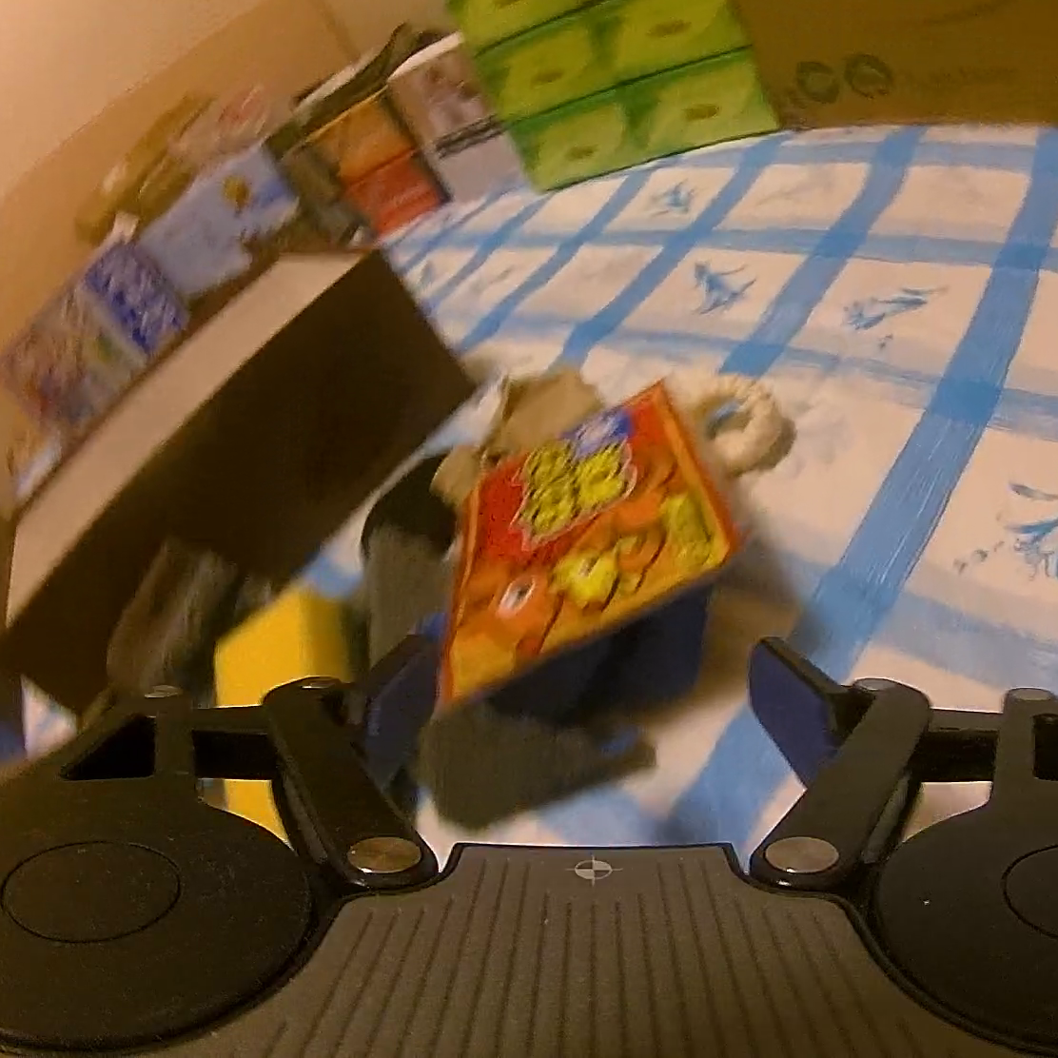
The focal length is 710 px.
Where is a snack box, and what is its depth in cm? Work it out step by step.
Position in the image: (606, 523)
Endpoints: (453, 599), (708, 472)
Apparent size = √((708 - 453)² + (599 - 472)²) = 285 px
Physical size ≈ 10.3 cm
Depth = focal length × physical size / apparent size = 710 × 10.3 / 285 = 25.7 cm
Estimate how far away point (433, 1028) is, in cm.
3.7
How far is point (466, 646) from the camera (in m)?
0.229
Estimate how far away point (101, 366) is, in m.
0.843
